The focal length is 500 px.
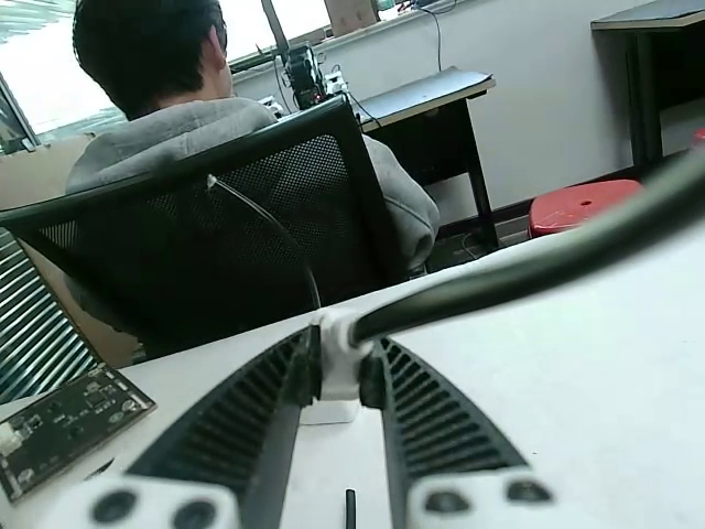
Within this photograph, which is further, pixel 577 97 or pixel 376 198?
pixel 577 97

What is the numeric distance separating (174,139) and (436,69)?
1.854 m

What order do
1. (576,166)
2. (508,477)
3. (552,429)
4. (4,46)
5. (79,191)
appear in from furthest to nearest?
1. (576,166)
2. (4,46)
3. (79,191)
4. (552,429)
5. (508,477)

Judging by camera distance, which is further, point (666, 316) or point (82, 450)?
point (82, 450)

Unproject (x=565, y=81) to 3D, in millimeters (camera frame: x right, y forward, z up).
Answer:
(930, 2284, 841)

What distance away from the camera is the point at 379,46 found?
2215mm

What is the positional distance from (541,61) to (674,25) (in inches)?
25.37

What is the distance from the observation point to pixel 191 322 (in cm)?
77.8

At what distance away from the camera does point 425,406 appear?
0.100 m

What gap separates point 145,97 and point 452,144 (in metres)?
1.492

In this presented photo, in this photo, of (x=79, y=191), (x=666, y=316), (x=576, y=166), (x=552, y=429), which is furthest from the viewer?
(x=576, y=166)

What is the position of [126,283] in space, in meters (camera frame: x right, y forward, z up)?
(-0.343, 0.724, -0.027)

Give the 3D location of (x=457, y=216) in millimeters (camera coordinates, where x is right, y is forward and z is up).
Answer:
(457, 2382, 232)

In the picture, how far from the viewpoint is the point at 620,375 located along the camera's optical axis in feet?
0.982

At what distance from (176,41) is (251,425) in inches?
28.21

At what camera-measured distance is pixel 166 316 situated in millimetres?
771

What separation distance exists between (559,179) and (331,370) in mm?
2594

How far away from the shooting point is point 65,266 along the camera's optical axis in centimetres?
71.8

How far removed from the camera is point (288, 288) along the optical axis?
73.3cm

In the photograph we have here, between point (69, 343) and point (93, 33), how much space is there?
0.837m

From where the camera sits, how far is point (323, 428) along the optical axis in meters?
0.339

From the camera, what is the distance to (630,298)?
0.362 metres

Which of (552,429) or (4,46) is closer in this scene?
(552,429)
